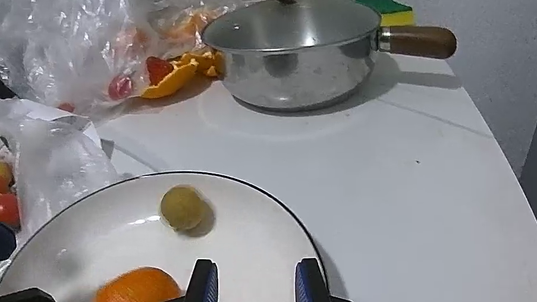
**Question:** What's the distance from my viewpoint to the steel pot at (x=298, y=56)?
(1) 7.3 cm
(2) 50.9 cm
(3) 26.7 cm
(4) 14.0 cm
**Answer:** (3)

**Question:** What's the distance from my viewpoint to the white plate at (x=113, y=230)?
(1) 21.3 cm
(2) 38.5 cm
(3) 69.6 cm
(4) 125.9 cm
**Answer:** (1)

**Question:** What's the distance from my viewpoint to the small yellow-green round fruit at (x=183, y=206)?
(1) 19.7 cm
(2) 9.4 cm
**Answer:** (1)

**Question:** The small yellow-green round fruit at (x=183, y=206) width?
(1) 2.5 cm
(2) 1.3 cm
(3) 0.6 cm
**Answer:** (1)

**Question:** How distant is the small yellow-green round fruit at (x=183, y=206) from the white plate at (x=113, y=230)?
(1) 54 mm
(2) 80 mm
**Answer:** (1)

